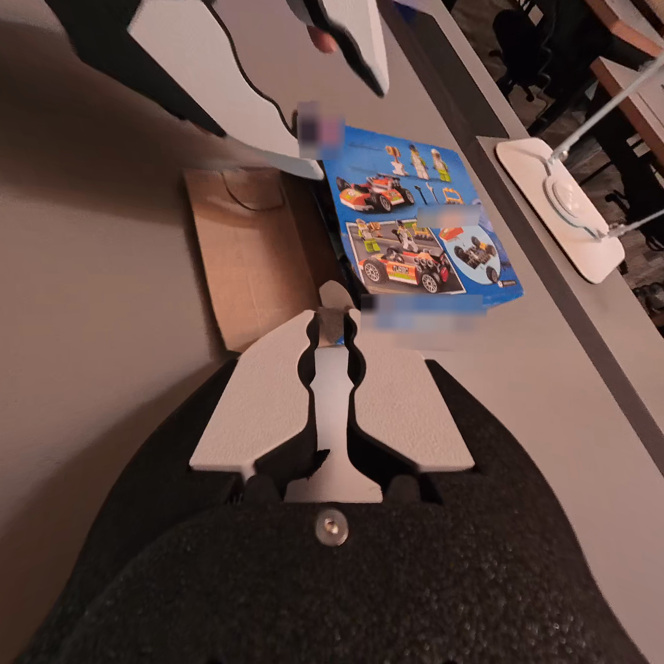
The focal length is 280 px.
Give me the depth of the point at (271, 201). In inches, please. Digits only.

8.0

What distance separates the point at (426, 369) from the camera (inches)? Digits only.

3.6

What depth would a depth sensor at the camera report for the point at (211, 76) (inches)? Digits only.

4.4

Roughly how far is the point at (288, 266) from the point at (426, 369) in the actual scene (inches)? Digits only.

5.1

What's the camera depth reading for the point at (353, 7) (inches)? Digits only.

4.4

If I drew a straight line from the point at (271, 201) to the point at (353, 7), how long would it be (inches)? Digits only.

4.4

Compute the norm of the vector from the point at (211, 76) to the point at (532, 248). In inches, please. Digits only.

14.1

